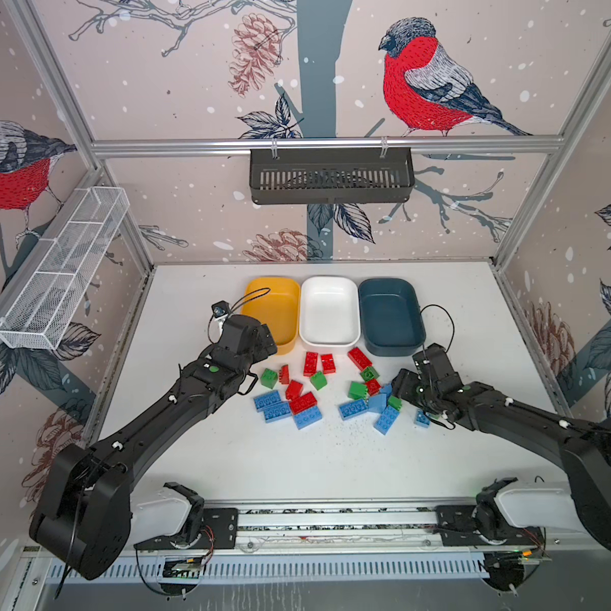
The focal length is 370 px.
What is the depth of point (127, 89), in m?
0.860
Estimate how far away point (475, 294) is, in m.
1.152
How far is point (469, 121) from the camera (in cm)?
93.4
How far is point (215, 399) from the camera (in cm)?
58.0
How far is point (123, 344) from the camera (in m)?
1.096
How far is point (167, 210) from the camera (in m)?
1.123
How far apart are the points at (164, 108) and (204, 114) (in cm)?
9.5
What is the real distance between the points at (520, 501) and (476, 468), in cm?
24.2
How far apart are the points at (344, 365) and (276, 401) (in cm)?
20.5
